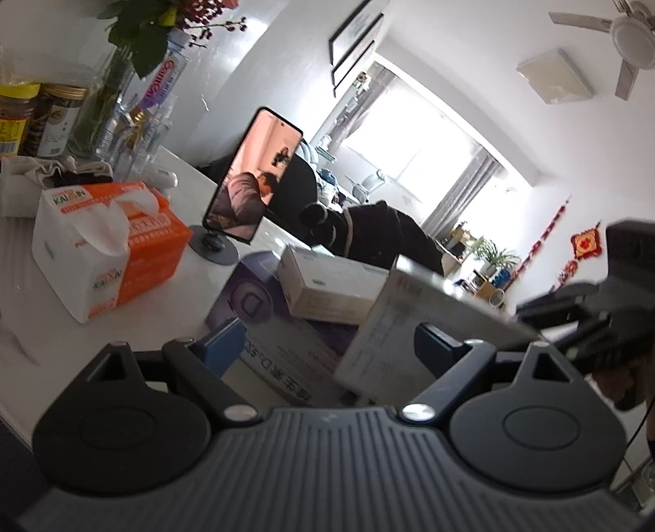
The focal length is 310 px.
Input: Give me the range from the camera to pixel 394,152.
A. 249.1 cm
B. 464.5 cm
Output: B.
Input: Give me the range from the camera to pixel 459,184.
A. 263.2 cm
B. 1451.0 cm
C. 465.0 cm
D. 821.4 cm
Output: C.
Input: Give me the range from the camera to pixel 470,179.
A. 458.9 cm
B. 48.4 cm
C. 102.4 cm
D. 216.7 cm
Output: A.
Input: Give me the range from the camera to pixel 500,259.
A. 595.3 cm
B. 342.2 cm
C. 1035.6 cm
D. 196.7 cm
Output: B.
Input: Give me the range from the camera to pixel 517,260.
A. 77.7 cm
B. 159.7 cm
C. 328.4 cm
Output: C.
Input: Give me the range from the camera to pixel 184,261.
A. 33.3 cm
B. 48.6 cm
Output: A.
